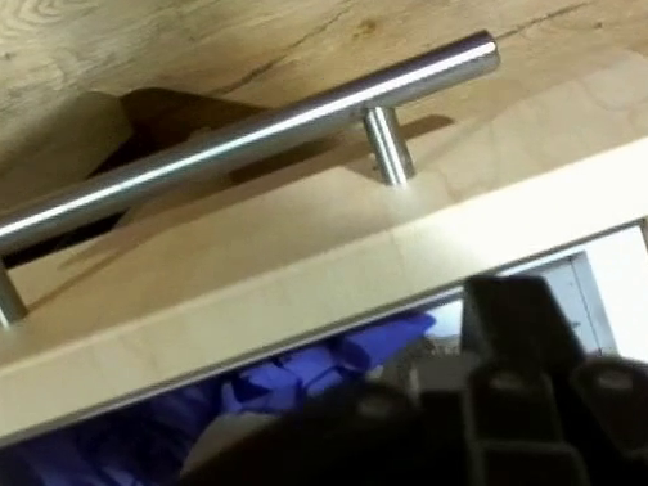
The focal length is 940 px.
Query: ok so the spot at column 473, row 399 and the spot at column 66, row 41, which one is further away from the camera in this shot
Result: The spot at column 66, row 41
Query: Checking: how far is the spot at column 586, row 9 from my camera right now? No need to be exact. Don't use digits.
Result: One hundred centimetres
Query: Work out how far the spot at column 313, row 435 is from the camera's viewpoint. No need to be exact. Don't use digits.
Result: Eleven centimetres
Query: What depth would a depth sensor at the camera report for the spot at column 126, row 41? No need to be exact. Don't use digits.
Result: One hundred two centimetres
